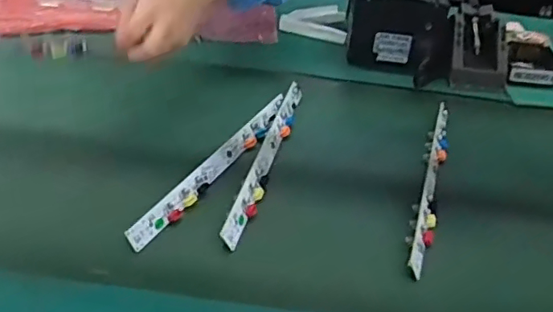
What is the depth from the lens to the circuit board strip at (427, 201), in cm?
62.7
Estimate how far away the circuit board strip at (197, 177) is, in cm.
62.2
